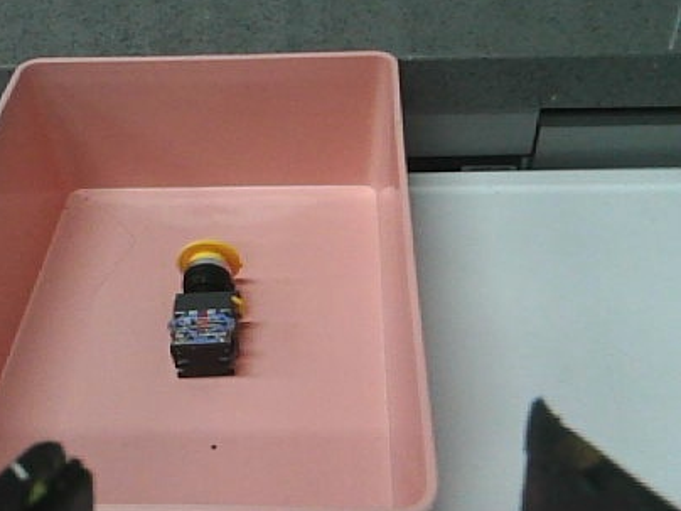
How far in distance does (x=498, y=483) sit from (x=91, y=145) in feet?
1.114

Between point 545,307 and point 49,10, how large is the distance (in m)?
0.398

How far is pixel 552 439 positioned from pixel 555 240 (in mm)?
454

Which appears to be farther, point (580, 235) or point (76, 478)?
point (580, 235)

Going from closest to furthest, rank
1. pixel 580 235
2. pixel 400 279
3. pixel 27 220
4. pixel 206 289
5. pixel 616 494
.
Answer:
1. pixel 616 494
2. pixel 400 279
3. pixel 206 289
4. pixel 27 220
5. pixel 580 235

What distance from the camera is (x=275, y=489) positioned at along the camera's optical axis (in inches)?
16.16

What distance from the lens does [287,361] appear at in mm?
472

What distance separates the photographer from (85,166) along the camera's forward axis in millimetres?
567

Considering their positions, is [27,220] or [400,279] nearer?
[400,279]

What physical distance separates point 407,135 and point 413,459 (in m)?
0.301

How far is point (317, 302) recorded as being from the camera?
50.5cm

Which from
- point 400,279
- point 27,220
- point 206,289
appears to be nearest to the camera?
point 400,279

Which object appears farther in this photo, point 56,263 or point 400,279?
point 56,263

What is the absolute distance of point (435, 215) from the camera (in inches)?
22.29

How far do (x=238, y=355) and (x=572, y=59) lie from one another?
27.7cm

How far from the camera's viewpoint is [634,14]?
57.0cm

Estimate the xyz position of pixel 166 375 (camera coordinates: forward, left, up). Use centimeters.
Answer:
(46.4, 9.9, -6.8)

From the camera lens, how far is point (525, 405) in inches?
17.84

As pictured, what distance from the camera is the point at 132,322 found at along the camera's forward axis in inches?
19.37

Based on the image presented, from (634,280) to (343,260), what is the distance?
0.177 m

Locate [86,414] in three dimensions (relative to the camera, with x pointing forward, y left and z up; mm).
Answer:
(444, 138, -86)

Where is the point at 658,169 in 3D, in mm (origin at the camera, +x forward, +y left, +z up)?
(604, -222, 60)

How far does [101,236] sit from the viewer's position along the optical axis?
0.547 m
